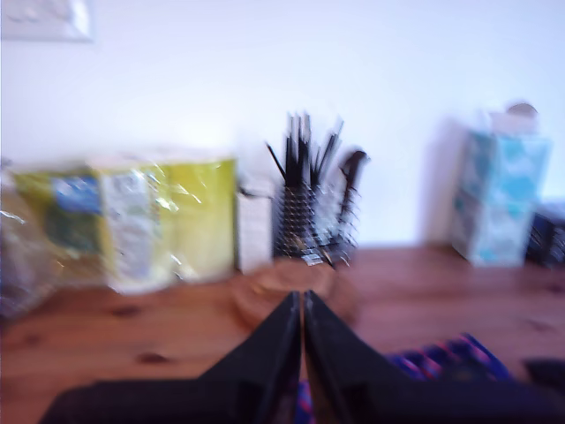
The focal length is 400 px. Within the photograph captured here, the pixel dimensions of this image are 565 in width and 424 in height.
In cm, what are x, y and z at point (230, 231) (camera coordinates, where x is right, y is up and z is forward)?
(-10.0, -2.6, 69.3)

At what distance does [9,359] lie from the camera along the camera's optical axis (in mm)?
479

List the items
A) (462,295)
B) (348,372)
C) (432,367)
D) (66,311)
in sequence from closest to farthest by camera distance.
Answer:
(348,372)
(432,367)
(66,311)
(462,295)

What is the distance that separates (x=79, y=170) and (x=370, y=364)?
1.851 ft

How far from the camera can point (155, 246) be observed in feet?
2.07

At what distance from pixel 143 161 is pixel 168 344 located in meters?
0.26

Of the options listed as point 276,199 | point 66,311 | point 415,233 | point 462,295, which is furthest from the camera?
point 415,233

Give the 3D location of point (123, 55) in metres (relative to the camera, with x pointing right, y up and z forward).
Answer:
(-0.270, 0.264, 0.655)

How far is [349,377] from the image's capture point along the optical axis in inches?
3.11

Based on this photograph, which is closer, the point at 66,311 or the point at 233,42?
the point at 66,311

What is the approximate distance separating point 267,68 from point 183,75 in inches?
5.67

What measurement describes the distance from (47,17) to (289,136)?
419mm

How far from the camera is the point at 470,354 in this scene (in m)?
0.44

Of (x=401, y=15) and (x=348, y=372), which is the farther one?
(x=401, y=15)

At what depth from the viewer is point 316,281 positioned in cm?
57.3

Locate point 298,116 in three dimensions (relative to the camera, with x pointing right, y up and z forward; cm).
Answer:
(1.9, 18.2, 72.3)

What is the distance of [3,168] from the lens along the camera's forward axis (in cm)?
54.9

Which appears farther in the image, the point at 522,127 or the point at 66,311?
the point at 522,127

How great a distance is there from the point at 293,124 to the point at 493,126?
0.36 metres

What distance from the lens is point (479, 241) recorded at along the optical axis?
2.454 ft

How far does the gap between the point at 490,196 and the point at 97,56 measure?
2.324ft

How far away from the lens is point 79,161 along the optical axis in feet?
2.31

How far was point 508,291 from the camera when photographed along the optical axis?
656mm
